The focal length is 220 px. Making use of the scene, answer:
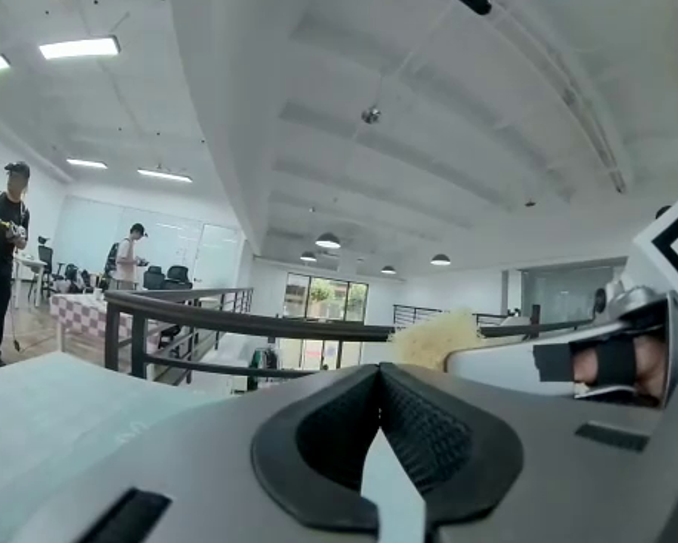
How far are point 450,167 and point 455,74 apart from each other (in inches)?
75.94

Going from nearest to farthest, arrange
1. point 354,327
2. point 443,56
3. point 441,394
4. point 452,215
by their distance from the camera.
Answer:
point 441,394 → point 354,327 → point 443,56 → point 452,215

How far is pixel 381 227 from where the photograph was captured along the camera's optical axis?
19.681ft

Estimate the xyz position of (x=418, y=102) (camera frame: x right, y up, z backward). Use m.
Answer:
(0.941, 2.169, -2.284)

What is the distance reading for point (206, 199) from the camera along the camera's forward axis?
4.575 metres

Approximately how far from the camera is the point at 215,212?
15.225 feet

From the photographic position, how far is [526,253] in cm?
407.5

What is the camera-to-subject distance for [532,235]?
3977 mm

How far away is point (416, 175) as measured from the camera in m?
3.825

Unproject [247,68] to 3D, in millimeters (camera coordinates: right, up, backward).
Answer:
(-758, 1507, -1298)

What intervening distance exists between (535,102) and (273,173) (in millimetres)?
4450

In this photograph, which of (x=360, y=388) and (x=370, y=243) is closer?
(x=360, y=388)

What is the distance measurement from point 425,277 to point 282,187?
4793 millimetres

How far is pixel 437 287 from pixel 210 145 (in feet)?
20.611

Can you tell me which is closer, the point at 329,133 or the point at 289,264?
the point at 329,133

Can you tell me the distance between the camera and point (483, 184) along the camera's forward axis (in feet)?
11.985

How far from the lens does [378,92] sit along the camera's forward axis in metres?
2.265

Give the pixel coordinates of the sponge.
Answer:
(433,341)
